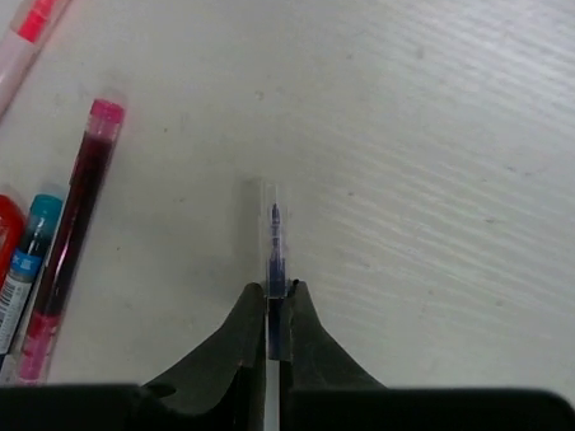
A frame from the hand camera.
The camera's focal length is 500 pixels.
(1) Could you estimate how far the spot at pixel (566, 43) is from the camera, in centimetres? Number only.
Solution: 14.6
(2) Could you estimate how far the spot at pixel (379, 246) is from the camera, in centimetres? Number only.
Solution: 16.3
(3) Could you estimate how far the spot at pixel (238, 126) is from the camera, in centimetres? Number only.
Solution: 15.9
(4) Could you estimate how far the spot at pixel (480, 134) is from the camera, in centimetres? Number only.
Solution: 15.3
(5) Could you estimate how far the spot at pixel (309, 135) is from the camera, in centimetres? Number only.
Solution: 15.8
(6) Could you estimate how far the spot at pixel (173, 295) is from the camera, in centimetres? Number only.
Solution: 17.3
